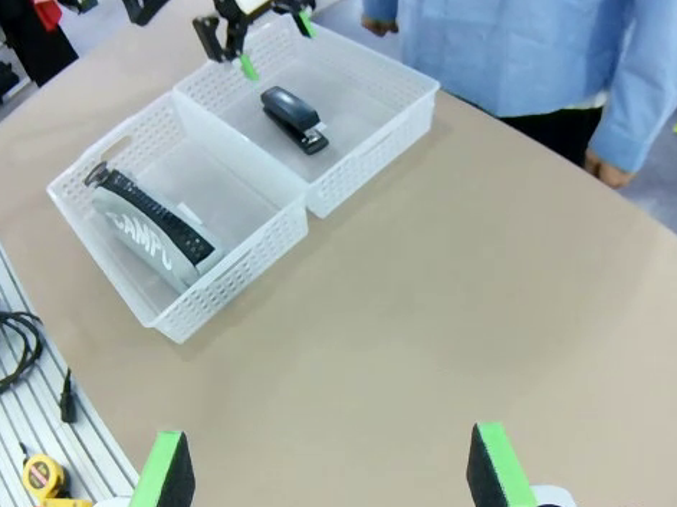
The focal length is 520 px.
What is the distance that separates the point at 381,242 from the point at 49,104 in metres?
0.703

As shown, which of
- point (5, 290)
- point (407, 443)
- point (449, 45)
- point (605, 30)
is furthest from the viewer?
point (5, 290)

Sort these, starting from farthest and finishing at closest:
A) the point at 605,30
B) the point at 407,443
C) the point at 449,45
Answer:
the point at 449,45 → the point at 605,30 → the point at 407,443

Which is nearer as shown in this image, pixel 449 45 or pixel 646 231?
pixel 646 231

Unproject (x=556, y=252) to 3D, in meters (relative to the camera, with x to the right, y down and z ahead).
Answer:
(0.238, -0.004, 0.537)

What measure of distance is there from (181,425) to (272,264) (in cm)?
20.1

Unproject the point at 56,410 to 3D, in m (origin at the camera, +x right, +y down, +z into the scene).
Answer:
(-0.413, 0.224, 0.663)

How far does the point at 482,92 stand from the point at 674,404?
18.98 inches

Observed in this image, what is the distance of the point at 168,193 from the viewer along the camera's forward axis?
663mm

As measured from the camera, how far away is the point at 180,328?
51.5 cm

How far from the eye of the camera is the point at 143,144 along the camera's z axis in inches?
26.53

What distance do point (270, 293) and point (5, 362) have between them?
0.515m

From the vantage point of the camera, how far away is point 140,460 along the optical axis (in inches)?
18.76

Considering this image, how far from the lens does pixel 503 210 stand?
1.885 ft

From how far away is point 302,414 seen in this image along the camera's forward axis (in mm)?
482

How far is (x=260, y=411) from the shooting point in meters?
0.490

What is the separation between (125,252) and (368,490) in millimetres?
411

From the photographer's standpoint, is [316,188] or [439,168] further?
[439,168]

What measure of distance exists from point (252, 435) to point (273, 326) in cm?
11.7

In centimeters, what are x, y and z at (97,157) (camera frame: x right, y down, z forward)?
(-31.8, -13.2, 63.6)

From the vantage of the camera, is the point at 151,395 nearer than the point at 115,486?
Yes

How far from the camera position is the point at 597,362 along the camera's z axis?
465 mm

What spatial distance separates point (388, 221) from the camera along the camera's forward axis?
58.8 cm
